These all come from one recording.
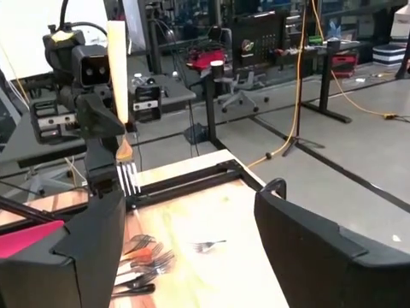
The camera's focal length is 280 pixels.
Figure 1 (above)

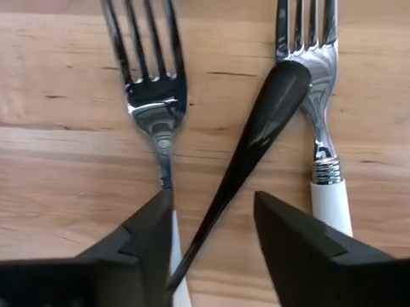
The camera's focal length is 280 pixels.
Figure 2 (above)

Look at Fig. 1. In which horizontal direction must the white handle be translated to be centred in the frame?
Right
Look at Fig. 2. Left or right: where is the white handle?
Right
